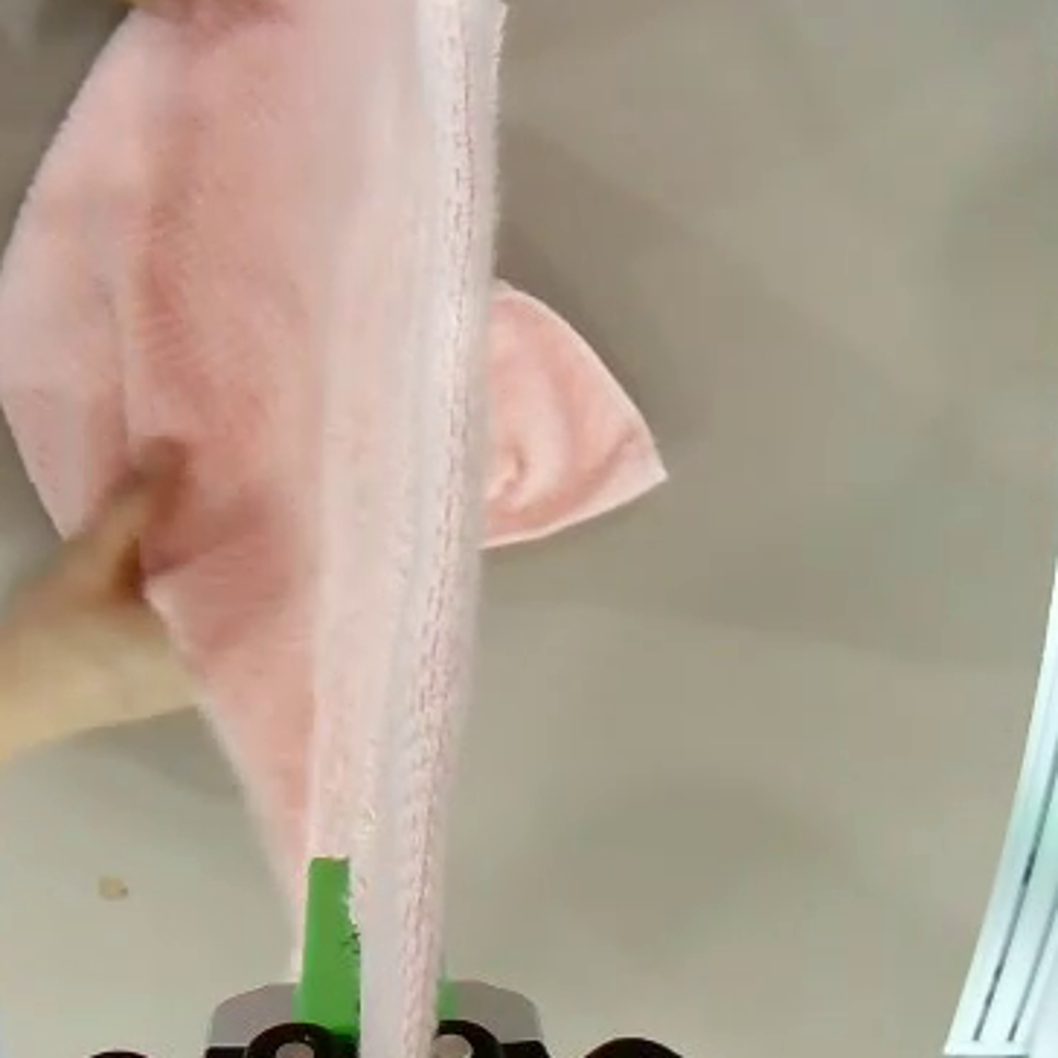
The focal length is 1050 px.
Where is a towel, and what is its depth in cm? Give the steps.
Pixel: (245, 280)
Opposite edges: (156, 606), (653, 453)
Apparent span = sqrt((653 - 156)^2 + (606 - 453)^2) = 520 px
Actual span: about 23.6 cm
Distance = focal length * actual span / apparent span = 1050 * 23.6 / 520 = 47.7 cm
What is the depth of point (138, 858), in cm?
59.2
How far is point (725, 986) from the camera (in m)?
0.532
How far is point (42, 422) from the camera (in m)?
0.536
